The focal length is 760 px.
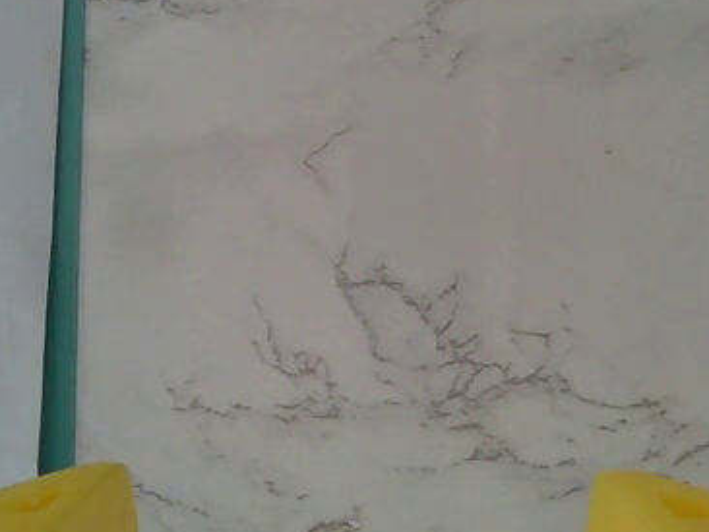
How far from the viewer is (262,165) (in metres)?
0.19

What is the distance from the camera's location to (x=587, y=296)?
15.7 centimetres

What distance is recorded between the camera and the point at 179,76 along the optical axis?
0.20m

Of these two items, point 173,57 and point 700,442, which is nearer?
point 700,442

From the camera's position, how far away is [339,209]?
17.9 cm

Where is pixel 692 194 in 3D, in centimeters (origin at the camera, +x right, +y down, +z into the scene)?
(6.7, -1.4, 15.0)

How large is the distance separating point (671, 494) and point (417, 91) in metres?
0.11

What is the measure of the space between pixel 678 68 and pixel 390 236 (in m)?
0.07

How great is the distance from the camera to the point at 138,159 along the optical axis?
0.665 ft

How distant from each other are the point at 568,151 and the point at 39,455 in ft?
0.52

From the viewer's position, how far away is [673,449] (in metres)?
0.15

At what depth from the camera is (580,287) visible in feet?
0.52

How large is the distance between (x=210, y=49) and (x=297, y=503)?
0.12m

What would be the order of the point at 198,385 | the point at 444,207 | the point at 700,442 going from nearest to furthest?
the point at 700,442 → the point at 444,207 → the point at 198,385

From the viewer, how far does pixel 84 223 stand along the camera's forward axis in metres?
0.21

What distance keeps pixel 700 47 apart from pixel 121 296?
0.15 m

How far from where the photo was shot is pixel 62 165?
21.2cm

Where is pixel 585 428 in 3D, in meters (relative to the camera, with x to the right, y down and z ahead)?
(0.047, 0.033, 0.156)

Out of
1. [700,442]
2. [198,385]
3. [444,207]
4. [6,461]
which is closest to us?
[700,442]

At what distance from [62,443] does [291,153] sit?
0.10 m

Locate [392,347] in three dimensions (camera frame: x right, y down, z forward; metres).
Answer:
(0.008, 0.018, 0.172)

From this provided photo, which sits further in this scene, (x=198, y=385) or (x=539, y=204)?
(x=198, y=385)

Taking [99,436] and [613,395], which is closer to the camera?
[613,395]
